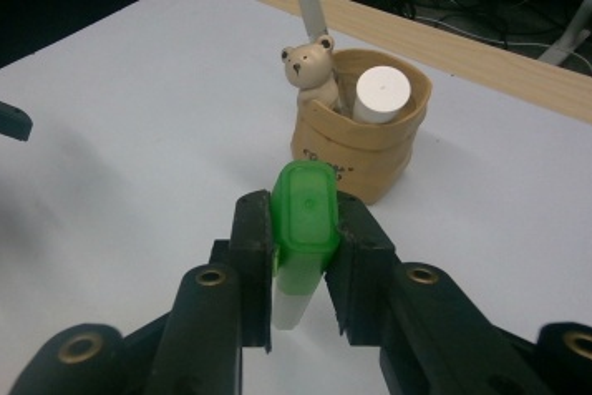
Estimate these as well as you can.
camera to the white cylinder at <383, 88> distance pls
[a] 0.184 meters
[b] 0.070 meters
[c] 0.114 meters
[a]

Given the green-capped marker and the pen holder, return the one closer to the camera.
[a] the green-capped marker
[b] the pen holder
[a]

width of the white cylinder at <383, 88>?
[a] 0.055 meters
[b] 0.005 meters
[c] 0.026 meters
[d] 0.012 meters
[c]

